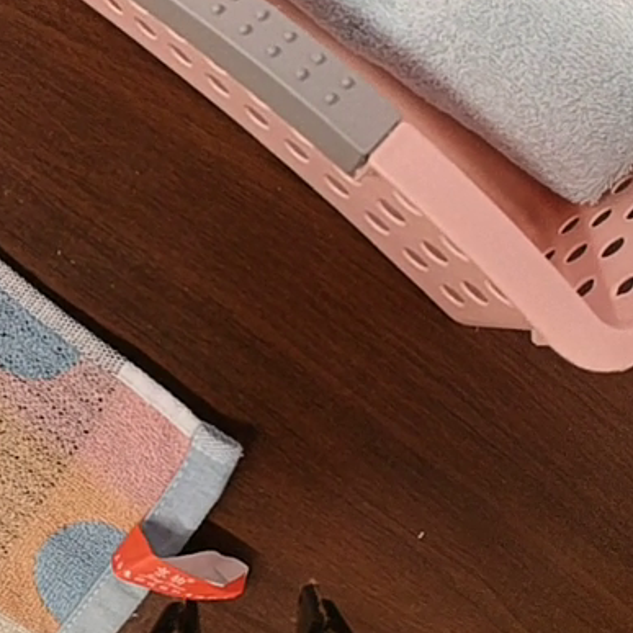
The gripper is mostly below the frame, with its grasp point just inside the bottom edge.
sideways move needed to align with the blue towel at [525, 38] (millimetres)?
Right 73 millimeters.
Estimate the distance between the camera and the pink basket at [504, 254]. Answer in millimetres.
86 millimeters.
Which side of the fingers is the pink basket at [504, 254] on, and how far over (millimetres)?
Right 43 millimeters.
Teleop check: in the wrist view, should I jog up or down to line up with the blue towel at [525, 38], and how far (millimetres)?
Up 109 millimeters.
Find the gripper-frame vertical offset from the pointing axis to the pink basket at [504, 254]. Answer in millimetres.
Up 64 millimeters.
